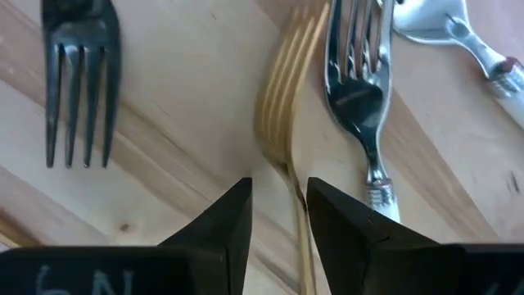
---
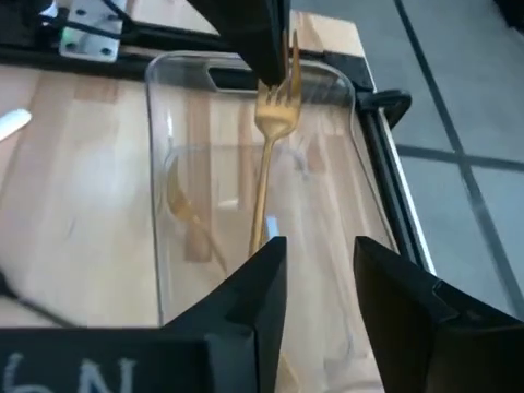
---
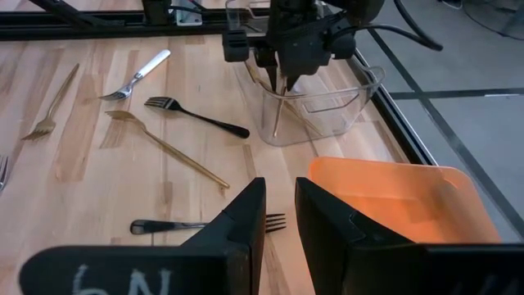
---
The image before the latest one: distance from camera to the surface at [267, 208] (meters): 0.346
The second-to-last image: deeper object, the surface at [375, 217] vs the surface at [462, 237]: surface at [462, 237]
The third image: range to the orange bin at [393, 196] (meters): 0.344
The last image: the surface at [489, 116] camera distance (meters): 1.716
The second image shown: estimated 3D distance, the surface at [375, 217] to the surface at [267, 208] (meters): 0.117
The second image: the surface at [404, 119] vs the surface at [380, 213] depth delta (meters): 1.359
